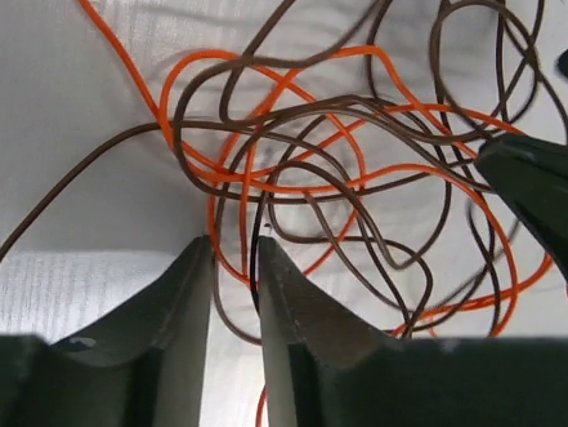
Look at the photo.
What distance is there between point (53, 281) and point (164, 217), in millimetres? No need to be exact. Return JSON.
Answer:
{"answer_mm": 34}
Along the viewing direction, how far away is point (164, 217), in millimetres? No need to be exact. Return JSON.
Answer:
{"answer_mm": 138}
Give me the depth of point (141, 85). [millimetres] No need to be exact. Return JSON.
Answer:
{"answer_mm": 115}
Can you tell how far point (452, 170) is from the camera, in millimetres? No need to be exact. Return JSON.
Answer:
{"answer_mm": 177}
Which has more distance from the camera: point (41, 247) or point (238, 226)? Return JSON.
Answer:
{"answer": "point (238, 226)"}
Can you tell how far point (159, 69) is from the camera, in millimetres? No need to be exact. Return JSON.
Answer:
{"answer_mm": 117}
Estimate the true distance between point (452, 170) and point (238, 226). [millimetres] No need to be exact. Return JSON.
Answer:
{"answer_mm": 78}
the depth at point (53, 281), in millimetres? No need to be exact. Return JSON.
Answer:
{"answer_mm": 130}
